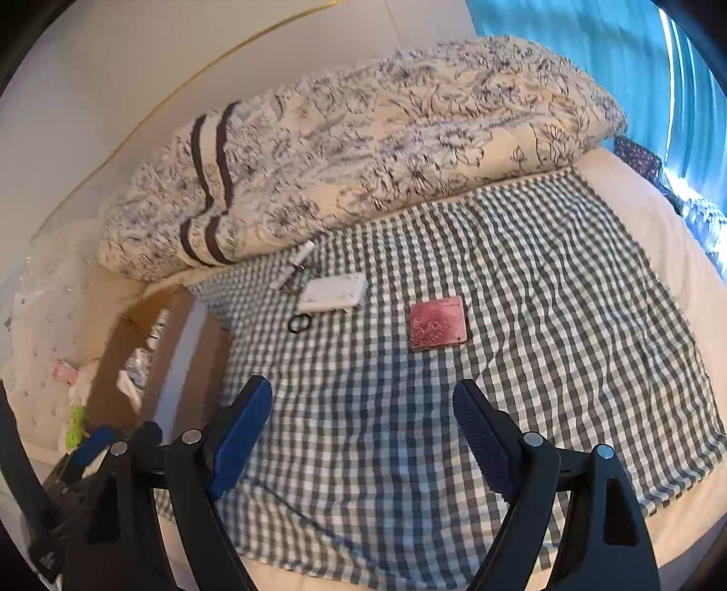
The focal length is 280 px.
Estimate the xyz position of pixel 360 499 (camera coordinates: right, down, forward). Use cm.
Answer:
(-0.3, 19.9, 23.8)

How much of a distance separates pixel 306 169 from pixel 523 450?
642 mm

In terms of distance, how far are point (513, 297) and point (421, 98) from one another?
506 mm

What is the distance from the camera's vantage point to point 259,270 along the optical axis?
1.823ft

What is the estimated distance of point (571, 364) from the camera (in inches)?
9.34

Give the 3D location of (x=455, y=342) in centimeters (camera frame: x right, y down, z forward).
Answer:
(10.7, 4.2, 31.2)

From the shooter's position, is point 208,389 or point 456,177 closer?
point 208,389

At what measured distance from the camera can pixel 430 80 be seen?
49.5 cm

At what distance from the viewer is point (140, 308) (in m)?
0.402

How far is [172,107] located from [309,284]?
4.382ft

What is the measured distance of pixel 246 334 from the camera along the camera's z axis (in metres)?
0.455

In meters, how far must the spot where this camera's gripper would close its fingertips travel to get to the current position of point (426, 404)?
0.180

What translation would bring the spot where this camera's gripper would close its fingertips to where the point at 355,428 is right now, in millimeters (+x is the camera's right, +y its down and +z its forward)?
(-10, 100, 165)

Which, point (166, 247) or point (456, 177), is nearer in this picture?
point (456, 177)

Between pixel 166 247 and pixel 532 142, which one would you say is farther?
pixel 166 247

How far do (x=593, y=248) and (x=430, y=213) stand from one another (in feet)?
0.885

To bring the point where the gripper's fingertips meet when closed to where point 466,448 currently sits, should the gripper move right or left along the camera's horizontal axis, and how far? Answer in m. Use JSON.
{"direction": "right", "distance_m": 0.101}

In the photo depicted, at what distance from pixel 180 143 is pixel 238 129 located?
226mm

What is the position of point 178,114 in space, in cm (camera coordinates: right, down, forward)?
(-91.0, -94.2, 90.9)

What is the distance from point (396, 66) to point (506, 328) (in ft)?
2.257

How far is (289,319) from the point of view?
17.25 inches

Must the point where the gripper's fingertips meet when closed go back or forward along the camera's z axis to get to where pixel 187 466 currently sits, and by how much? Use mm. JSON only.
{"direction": "back", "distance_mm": 72}

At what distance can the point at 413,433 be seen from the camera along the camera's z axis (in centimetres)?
26.7

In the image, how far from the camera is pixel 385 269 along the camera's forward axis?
422 millimetres

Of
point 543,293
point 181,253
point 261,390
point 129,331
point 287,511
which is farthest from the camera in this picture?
point 181,253

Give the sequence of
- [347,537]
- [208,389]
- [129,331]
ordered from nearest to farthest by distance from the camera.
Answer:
[347,537] → [208,389] → [129,331]

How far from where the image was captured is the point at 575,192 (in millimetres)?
361
